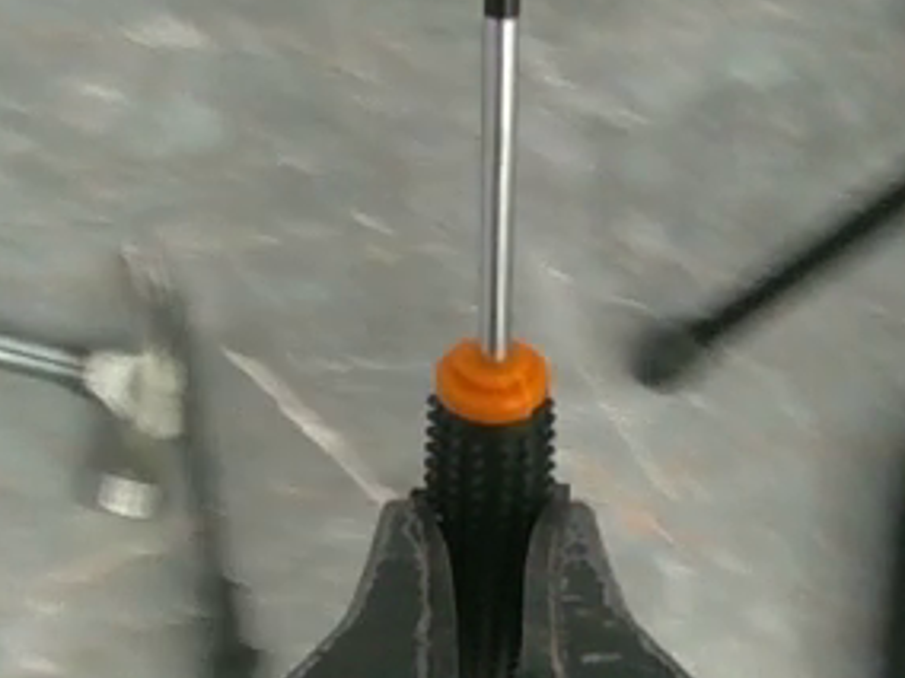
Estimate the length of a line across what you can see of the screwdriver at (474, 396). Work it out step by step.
Physical size: about 1.1 cm
Edge pixels: (434, 394), (549, 401)
Size in pixels = sqrt((549 - 434)^2 + (401 - 394)^2) = 115 px
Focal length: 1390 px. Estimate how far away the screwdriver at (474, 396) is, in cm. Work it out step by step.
Distance = focal length * physical size / size in pixels = 1390 * 1.1 / 115 = 13.3 cm
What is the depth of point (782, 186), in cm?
46.9
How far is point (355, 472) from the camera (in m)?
0.407
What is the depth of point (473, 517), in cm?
13.2
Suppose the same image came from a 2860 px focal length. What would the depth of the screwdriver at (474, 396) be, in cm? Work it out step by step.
Distance = focal length * physical size / size in pixels = 2860 * 1.1 / 115 = 27.4 cm
